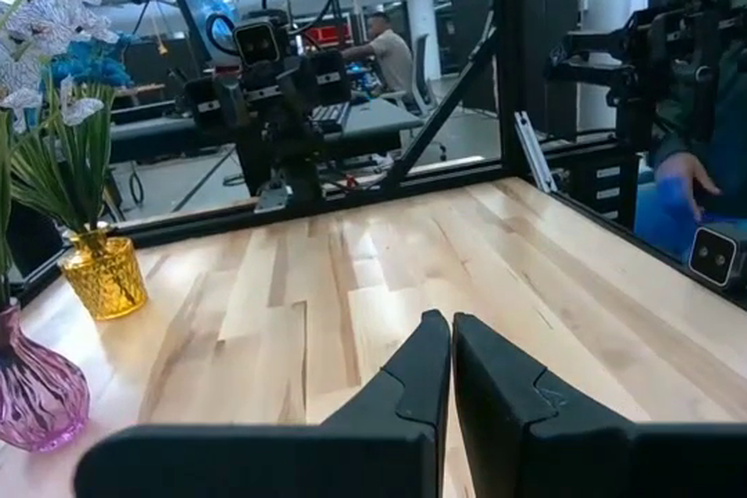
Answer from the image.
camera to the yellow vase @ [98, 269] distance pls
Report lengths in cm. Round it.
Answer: 48 cm
